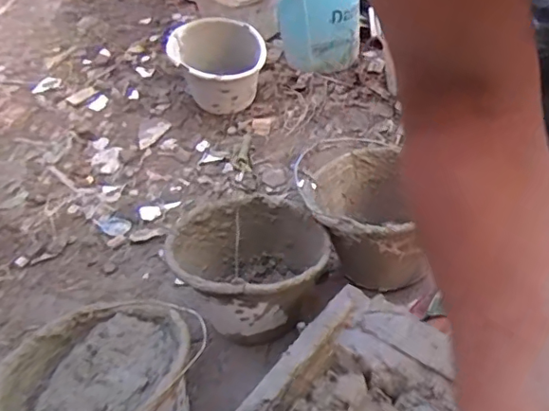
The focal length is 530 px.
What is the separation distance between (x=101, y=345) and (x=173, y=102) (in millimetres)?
1065

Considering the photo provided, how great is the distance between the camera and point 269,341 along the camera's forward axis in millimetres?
1111

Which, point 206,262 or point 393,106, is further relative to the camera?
point 393,106

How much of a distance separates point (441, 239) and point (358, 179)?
874 millimetres

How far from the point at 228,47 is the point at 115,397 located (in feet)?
3.695

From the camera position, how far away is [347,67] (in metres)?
1.776

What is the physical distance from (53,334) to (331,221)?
1.670 ft

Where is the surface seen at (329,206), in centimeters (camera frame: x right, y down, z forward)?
(12.8, 0.2, 117.1)

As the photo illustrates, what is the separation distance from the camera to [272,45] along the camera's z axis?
6.419ft

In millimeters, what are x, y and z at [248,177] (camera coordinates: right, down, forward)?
(-57, -77, 1483)

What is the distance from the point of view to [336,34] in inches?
67.41

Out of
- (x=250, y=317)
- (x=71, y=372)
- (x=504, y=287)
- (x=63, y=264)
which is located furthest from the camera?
(x=63, y=264)

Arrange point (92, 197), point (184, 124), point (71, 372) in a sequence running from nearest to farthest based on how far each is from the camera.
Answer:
point (71, 372)
point (92, 197)
point (184, 124)

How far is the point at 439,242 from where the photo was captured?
0.316 metres

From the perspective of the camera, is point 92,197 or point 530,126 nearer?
point 530,126

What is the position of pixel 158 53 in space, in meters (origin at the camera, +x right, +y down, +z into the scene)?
(-0.410, -0.572, 2.107)

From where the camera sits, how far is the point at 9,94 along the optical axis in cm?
201.4

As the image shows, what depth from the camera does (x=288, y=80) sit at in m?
1.793

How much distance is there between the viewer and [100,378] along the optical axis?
905 mm

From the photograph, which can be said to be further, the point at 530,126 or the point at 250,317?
the point at 250,317

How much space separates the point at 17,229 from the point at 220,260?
615 mm

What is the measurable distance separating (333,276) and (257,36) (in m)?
0.854

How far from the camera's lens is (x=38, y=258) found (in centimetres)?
142.8
